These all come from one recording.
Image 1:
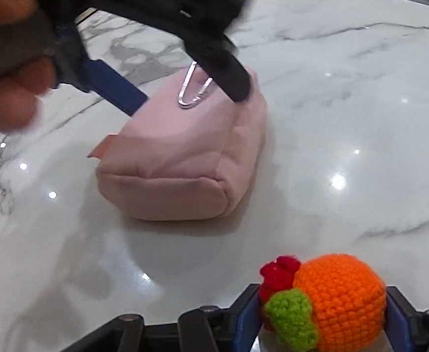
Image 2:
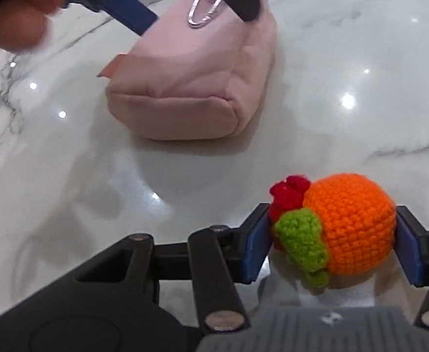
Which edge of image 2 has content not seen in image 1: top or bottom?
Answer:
bottom
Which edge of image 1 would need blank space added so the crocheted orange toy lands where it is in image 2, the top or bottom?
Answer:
bottom
